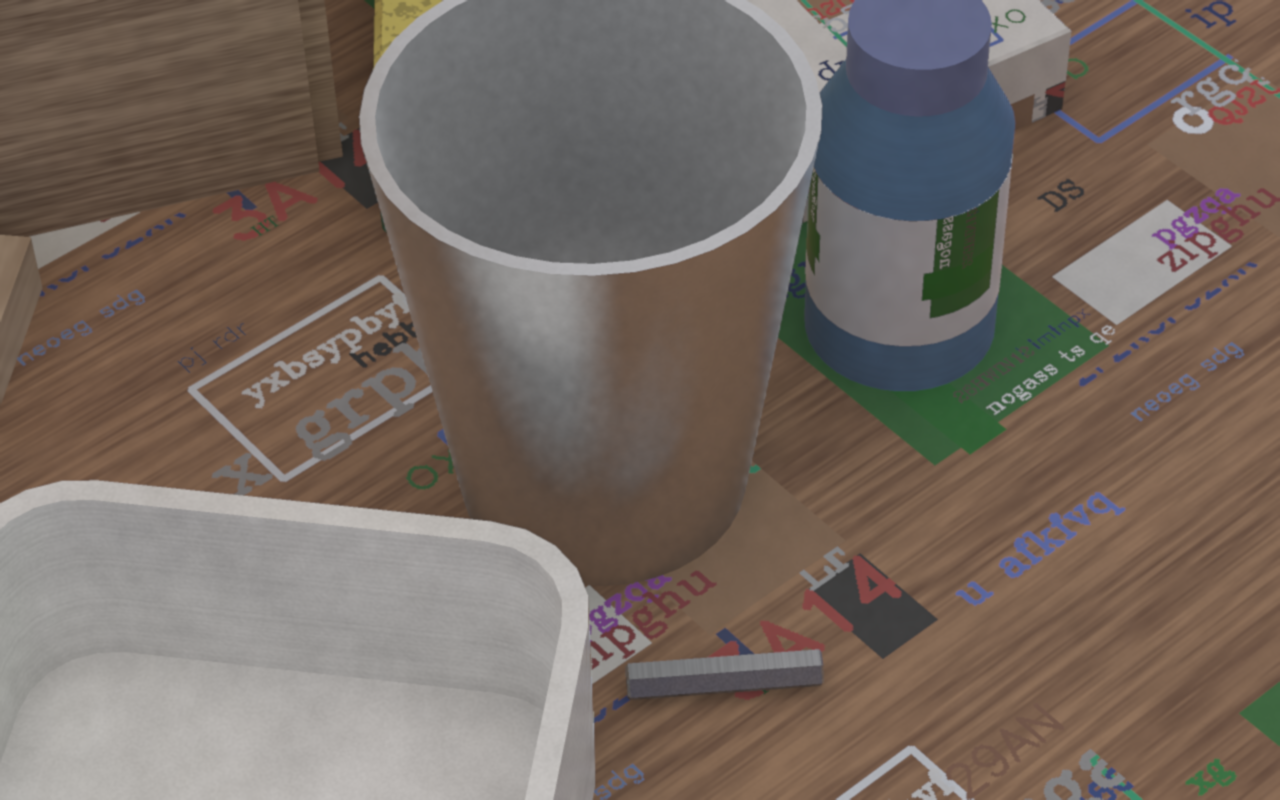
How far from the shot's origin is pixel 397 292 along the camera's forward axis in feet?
2.384

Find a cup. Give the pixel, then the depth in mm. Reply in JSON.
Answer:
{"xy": [596, 172], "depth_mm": 669}

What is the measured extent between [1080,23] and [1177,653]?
0.200 metres

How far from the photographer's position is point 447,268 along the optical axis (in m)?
0.591

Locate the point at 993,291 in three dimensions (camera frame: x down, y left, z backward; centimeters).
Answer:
(-2.4, -7.9, -69.6)

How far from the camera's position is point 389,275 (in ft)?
2.397

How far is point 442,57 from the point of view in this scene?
63.3 centimetres

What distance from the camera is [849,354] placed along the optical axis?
70.0cm

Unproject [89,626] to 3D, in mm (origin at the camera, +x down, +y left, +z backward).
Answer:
(47, 114, -646)

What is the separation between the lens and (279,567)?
24.55 inches

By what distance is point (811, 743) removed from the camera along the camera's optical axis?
0.638 meters

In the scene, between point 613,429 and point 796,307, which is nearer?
point 613,429

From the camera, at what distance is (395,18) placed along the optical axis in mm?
745

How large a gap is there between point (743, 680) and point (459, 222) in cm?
11.3

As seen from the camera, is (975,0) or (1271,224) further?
(1271,224)

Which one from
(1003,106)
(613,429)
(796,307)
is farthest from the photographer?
(796,307)

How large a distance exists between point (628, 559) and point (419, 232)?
10.4 cm

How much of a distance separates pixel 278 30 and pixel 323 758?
18.1cm
